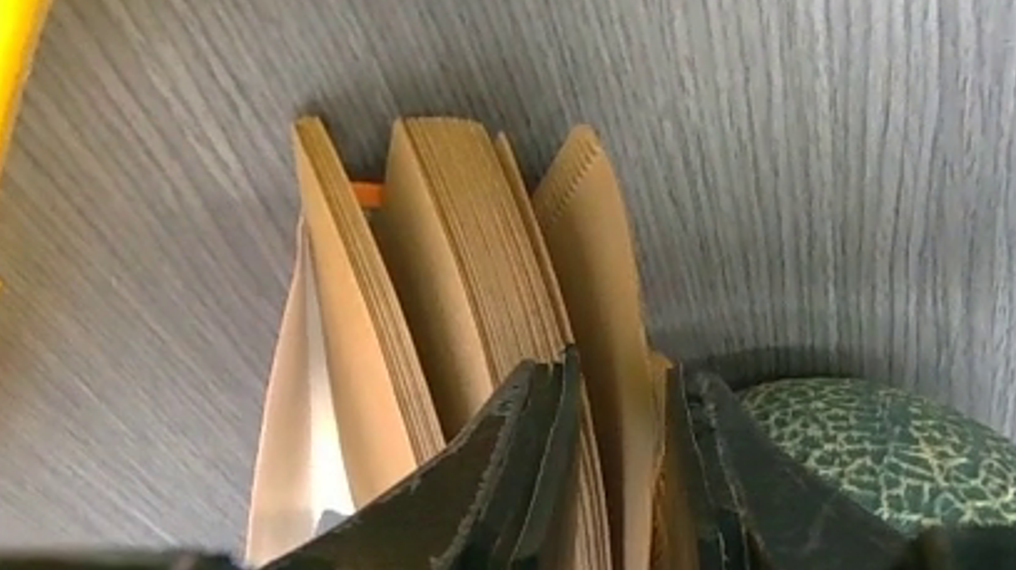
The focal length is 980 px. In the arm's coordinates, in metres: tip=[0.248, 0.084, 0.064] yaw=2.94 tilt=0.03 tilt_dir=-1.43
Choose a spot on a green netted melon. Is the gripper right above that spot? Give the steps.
Green netted melon: at (925, 466)
Where the gripper would land: (621, 316)
Offset right in the image ≈ 0.057 m
Offset up in the image ≈ -0.039 m
Image right, in the arm's axes = (cos(yaw), sin(yaw)) = (cos(2.94), sin(2.94)) = (-0.980, 0.200)
Image up, in the arm's axes = (-sin(yaw), cos(yaw)) = (-0.200, -0.980)
Move = offset right · image right + offset up · image up = 0.057 · (-0.980, 0.200) + (-0.039) · (-0.200, -0.980) = (-0.048, 0.050) m
Goal = tip + move = (0.248, 0.084) + (-0.048, 0.050) = (0.200, 0.134) m
Length of the move = √((-0.048)² + 0.050²) = 0.069 m
Lined up (within 0.02 m)? 0.069 ≥ 0.02, so no
